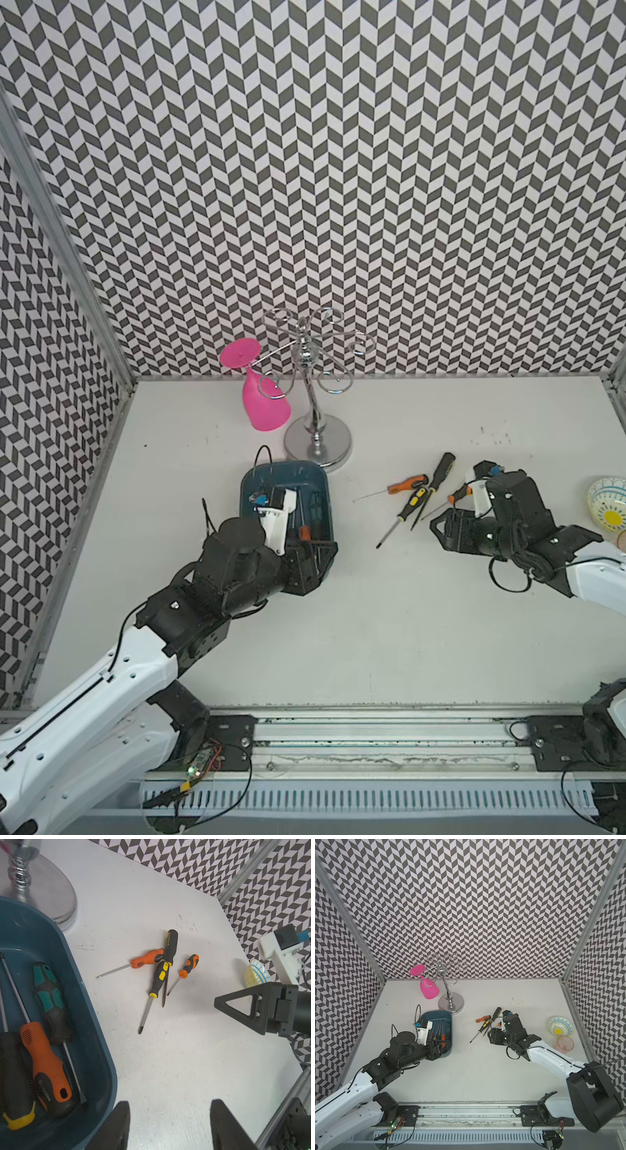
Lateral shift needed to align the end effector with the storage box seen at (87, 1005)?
8.0 centimetres left
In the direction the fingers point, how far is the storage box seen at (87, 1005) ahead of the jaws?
10.5 centimetres
